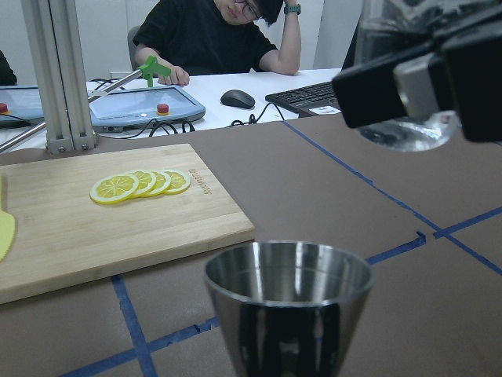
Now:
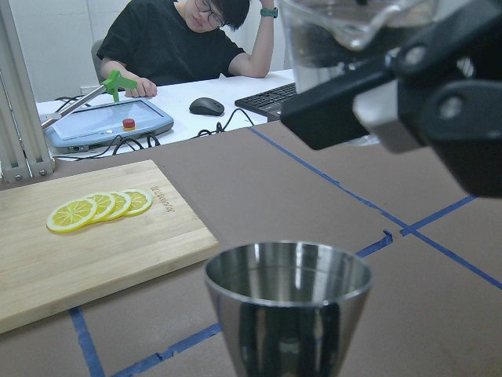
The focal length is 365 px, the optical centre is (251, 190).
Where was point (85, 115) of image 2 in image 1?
[119, 97]
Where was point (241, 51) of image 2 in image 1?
[273, 47]
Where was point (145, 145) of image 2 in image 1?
[179, 131]
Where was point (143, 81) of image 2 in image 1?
[176, 69]
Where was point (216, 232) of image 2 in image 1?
[252, 218]
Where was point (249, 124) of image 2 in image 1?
[281, 119]
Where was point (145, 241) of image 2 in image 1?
[184, 219]
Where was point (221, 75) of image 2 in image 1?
[251, 69]
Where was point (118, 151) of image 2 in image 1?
[154, 134]
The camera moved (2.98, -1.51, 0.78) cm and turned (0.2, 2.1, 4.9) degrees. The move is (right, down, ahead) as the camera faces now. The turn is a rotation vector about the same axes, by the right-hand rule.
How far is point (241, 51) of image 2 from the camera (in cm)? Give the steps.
Match in image 1: (273, 47)
Lens distortion: small
With the camera's turn undone = (273, 47) rotated by (-0.2, -2.1, -4.9) degrees = (247, 48)
Disparity in x = 247 - 241 = 6 px, too small to triangulate
Depth by eye ≈ 156.1 cm
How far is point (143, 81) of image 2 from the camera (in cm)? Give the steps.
Match in image 1: (176, 69)
Lens distortion: small
With the camera's turn undone = (176, 69) rotated by (-0.2, -2.1, -4.9) degrees = (152, 77)
Disparity in x = 152 - 143 = 9 px, too small to triangulate
Depth by eye ≈ 120.5 cm
